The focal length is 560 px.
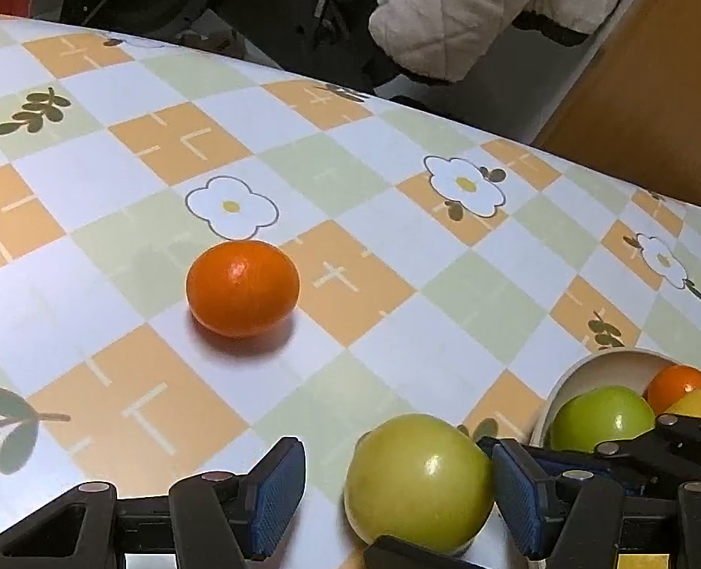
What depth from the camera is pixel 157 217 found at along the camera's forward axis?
0.230 metres

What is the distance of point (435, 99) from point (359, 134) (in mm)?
925

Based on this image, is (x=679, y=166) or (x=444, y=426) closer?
(x=444, y=426)

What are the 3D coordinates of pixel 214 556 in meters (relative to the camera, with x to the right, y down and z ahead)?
(-0.021, 0.040, 0.075)

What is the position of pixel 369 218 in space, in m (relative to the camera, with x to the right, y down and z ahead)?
(0.009, -0.033, 0.281)

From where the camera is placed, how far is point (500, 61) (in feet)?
3.431

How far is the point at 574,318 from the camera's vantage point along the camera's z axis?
0.957 feet

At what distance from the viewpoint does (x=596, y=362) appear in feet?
0.765

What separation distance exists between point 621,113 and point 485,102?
614 mm

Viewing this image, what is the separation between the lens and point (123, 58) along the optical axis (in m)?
0.299

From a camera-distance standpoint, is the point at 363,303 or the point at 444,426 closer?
the point at 444,426

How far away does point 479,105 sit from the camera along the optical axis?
1145 mm

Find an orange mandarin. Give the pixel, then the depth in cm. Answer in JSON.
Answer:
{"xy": [243, 288], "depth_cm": 18.8}

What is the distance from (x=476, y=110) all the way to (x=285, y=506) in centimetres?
115.9

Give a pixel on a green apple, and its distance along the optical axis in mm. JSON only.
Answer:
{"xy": [600, 418], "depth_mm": 187}

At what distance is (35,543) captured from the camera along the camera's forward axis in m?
0.077

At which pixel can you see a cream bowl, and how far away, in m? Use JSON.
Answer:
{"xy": [597, 371], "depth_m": 0.235}

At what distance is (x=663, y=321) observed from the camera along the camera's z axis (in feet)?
1.073

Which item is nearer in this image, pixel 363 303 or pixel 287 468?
pixel 287 468

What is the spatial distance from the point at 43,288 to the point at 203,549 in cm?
14.8
